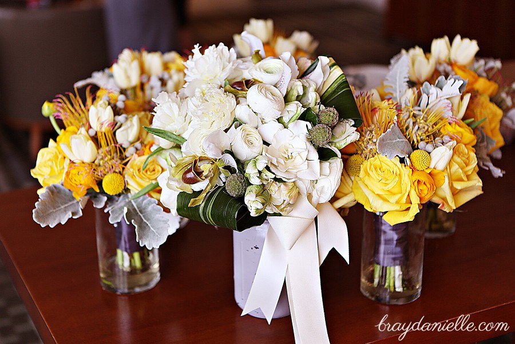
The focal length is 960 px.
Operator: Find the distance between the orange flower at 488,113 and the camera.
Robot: Roughly 1.5 metres
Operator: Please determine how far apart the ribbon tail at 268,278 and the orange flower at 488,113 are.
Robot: Roughly 0.4 metres
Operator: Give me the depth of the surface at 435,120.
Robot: Roughly 1.3 metres
